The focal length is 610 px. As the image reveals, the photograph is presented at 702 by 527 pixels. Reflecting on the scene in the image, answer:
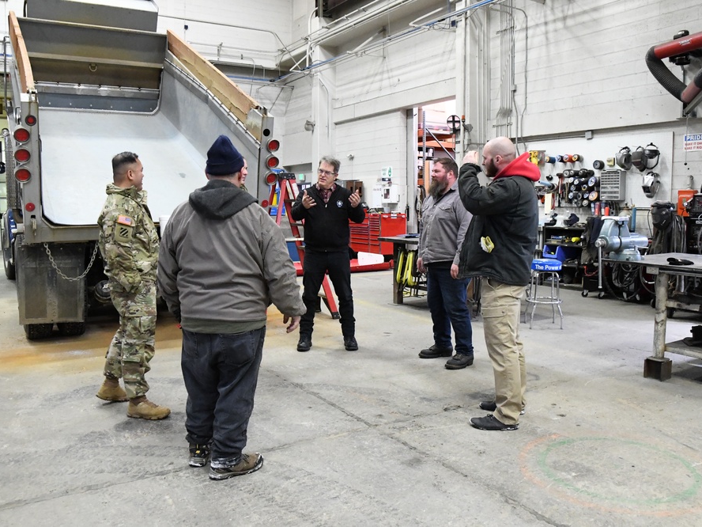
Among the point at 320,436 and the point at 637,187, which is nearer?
the point at 320,436

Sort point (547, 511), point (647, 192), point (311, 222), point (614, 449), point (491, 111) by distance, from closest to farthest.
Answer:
point (547, 511) → point (614, 449) → point (311, 222) → point (647, 192) → point (491, 111)

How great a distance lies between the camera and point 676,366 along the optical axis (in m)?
4.74

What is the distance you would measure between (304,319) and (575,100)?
6082 mm

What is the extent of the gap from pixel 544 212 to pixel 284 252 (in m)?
7.66

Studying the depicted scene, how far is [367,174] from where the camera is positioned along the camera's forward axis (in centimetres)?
1378

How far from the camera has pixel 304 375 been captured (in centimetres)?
445

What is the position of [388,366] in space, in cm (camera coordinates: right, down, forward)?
(29, 79, 468)

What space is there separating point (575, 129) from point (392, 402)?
6.66 metres

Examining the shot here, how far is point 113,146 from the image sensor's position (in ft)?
19.1

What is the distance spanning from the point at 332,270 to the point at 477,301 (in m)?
2.18

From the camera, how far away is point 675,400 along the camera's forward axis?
3.89 m

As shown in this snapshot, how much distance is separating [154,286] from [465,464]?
202 centimetres

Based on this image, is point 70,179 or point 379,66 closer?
point 70,179

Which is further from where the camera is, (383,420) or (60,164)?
(60,164)

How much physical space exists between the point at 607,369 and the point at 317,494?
289 centimetres

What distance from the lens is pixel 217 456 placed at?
2.76 meters

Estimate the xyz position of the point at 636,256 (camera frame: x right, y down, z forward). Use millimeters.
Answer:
(2957, -70, 6309)

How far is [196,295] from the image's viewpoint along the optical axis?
8.76 ft

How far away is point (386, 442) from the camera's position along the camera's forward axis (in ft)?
10.4

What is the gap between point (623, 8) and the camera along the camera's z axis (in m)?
8.33

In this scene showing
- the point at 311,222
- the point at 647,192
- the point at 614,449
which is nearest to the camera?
the point at 614,449

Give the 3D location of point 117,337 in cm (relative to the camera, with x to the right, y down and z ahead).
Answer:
(-138, 44, 362)
